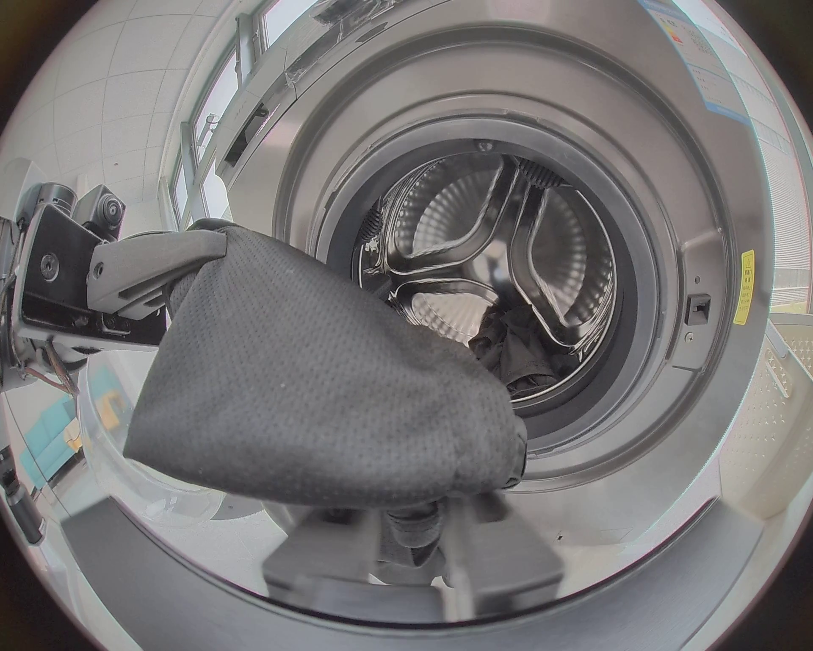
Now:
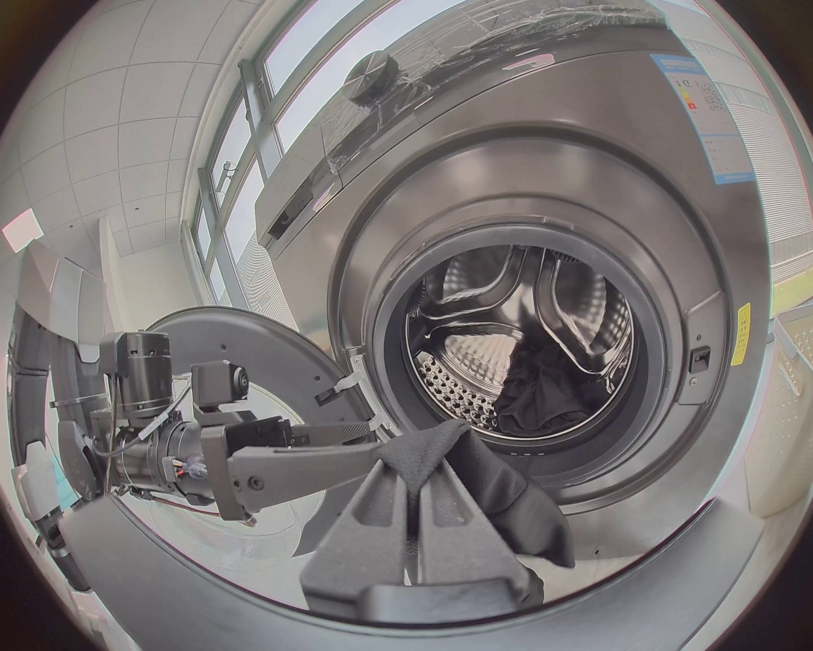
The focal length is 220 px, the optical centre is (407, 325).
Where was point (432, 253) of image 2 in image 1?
[379, 153]
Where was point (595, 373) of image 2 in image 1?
[569, 346]
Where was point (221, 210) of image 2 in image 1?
[200, 164]
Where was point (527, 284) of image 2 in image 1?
[502, 242]
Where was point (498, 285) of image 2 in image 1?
[471, 237]
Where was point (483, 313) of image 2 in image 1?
[454, 269]
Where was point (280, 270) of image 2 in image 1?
[233, 200]
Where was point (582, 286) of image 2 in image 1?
[560, 255]
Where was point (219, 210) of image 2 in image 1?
[198, 165]
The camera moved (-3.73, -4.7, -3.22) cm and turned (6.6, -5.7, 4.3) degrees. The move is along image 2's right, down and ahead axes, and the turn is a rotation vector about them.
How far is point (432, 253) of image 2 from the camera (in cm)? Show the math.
Same point in image 1: (379, 153)
Lens distortion: too large to triangulate
Estimated depth: about 19.0 cm
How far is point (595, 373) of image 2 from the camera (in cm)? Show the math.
Same point in image 1: (569, 346)
Lens distortion: too large to triangulate
Estimated depth: about 39.2 cm
